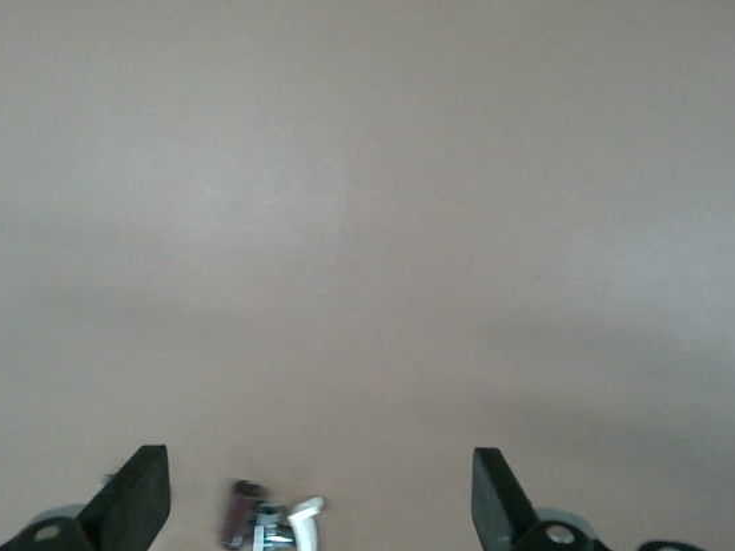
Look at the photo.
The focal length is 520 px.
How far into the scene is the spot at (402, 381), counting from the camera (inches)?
19.9
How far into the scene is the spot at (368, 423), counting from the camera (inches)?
20.1
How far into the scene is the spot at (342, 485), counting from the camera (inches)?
20.2
